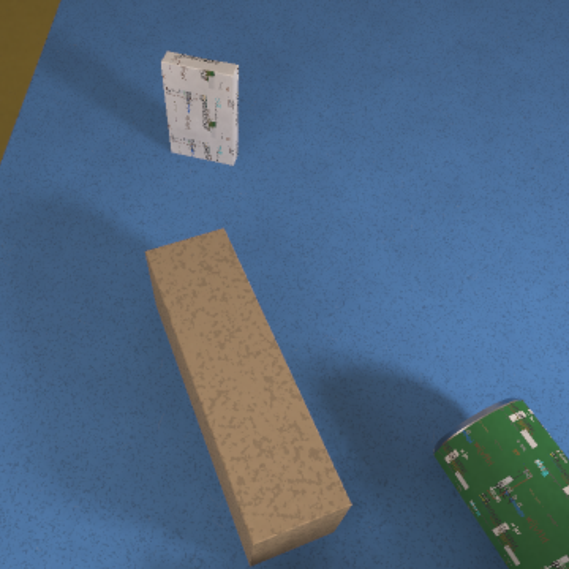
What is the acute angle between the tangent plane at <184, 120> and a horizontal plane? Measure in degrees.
90

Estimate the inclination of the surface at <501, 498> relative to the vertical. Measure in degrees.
41

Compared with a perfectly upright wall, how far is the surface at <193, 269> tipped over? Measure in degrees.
90

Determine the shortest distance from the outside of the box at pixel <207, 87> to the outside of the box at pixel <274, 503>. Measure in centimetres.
14.2

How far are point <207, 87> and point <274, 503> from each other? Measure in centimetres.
36.1

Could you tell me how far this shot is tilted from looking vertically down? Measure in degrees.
33

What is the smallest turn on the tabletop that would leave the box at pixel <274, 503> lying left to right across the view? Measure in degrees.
67

